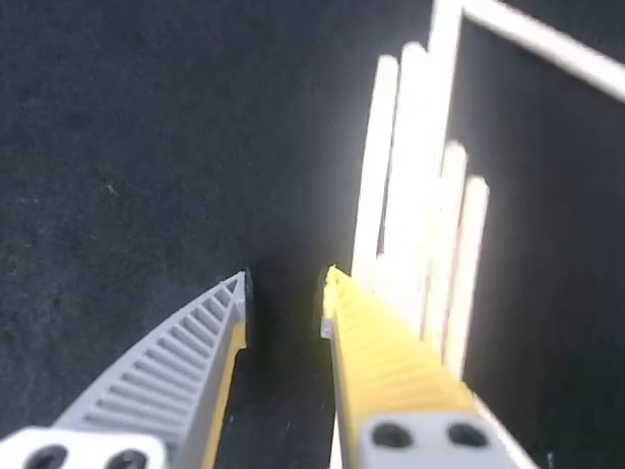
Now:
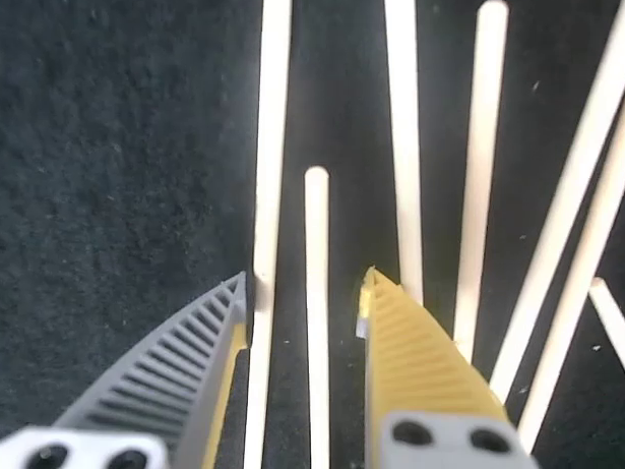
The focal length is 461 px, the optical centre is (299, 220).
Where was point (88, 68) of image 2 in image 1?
[109, 124]
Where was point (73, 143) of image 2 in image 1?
[75, 183]
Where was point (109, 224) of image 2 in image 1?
[82, 264]
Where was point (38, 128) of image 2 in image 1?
[48, 165]
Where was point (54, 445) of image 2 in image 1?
on the gripper
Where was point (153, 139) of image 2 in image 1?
[147, 191]
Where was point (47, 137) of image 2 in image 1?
[53, 174]
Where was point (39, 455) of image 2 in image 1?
on the gripper
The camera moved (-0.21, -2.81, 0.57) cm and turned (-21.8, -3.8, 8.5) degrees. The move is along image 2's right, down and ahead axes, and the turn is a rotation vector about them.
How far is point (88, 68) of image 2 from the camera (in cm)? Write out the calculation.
In image 1: (109, 124)
Lens distortion: small
With the camera's turn undone = (109, 124) rotated by (21.8, 3.8, -8.5) degrees = (90, -45)
Parallax in y = -45 - 68 = -113 px
Pixels from centre = -45 - 220 = -265 px
Depth = (focal length * move down - pixels from centre * move ahead) / parallax = (461 * (-2.81) - (-265) * 0.57) / (-113) = (-1295.41 - (-151.05)) / (-113) = -1144.36 / (-113) = 10.1 cm
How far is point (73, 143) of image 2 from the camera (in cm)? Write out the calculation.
In image 1: (75, 183)
Lens distortion: small
With the camera's turn undone = (75, 183) rotated by (21.8, 3.8, -8.5) degrees = (76, 32)
Parallax in y = 32 - 143 = -111 px
Pixels from centre = 32 - 220 = -188 px
Depth = (focal length * move down - pixels from centre * move ahead) / parallax = (461 * (-2.81) - (-188) * 0.57) / (-111) = (-1295.41 - (-107.16)) / (-111) = -1188.25 / (-111) = 10.7 cm
